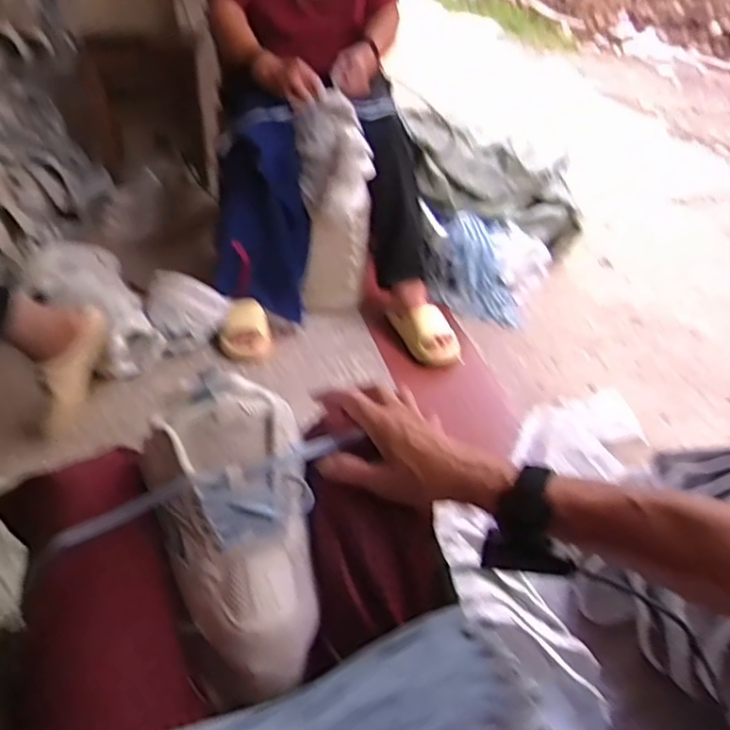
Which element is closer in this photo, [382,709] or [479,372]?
[382,709]

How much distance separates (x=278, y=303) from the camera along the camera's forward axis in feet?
4.633

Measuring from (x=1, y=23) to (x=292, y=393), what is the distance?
1169 millimetres

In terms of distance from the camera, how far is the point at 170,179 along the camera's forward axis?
5.709 ft

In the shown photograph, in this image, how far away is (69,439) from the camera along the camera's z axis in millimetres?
1148

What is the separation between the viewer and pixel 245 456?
1.634 ft

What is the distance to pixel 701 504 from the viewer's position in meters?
0.394

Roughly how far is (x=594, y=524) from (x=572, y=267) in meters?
1.515

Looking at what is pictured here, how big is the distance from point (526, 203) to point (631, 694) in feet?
3.982

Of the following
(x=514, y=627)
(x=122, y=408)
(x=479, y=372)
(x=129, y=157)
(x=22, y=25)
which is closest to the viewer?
(x=514, y=627)

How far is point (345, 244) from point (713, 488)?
85.4cm

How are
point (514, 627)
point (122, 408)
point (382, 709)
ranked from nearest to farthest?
point (382, 709) < point (514, 627) < point (122, 408)

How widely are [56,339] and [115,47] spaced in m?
1.201

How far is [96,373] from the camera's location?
1233mm

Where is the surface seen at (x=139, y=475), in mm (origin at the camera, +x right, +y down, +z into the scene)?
(-187, 92, 528)

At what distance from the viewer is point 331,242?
136.1cm

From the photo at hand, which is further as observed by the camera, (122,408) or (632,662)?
(122,408)

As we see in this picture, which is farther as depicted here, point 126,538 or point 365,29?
point 365,29

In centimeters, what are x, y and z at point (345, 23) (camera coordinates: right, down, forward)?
(-4.3, -75.8, 141.6)

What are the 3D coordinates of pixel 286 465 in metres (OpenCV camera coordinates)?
(-0.063, 0.080, 0.509)

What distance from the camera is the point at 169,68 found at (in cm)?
197.6

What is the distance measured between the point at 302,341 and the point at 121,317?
381mm

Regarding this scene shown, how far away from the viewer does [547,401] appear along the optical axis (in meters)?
1.363
